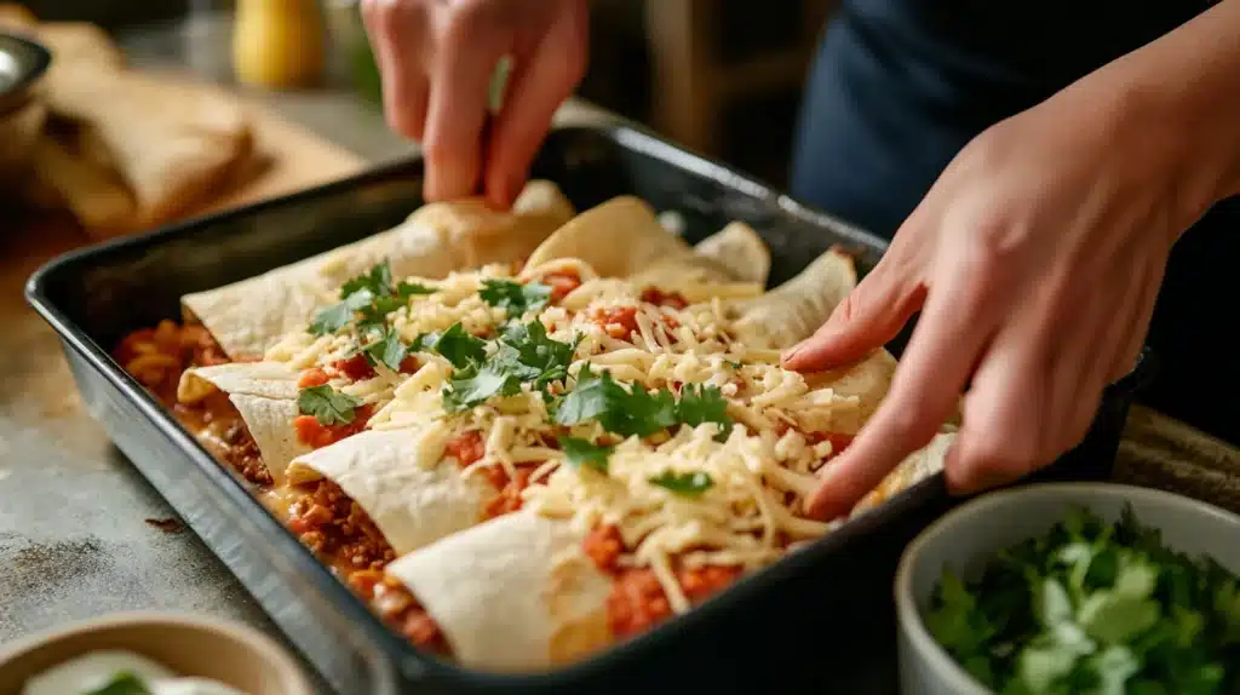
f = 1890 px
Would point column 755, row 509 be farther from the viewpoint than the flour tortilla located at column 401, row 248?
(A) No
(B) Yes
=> (A) No
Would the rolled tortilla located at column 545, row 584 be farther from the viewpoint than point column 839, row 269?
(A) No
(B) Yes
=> (A) No
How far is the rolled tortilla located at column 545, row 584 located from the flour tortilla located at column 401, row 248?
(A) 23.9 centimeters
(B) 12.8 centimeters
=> (A) 23.9 centimeters
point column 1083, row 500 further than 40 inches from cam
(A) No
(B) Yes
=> (A) No
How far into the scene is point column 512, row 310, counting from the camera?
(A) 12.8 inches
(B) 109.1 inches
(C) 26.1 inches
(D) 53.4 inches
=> (C) 26.1 inches
